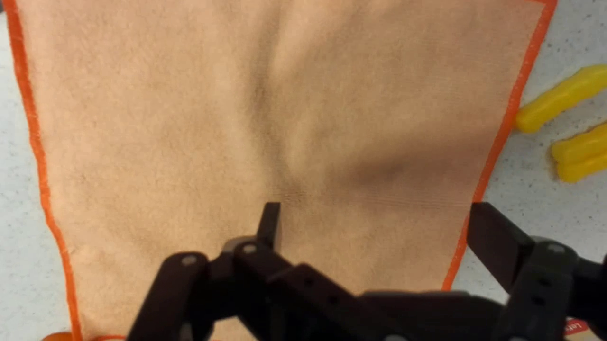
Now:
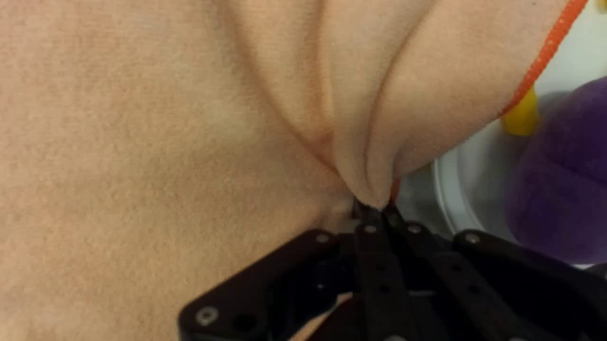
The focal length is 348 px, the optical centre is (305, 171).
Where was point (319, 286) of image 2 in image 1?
on the gripper
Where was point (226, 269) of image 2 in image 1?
out of view
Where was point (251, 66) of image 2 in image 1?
out of view
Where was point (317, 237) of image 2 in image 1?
on the gripper
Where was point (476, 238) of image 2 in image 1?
on the gripper
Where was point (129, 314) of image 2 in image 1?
out of view
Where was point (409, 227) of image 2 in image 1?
on the gripper
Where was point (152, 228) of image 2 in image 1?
out of view
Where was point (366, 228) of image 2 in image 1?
on the gripper
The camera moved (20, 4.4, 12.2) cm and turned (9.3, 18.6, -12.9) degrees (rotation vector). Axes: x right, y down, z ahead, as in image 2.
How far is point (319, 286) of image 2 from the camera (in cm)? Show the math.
Match in image 1: it moves with the camera, so can't triangulate
Depth by eye ≈ 12.3 cm
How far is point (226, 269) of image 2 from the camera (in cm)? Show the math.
Match in image 1: out of view, so can't triangulate
Depth by eye ≈ 15.7 cm
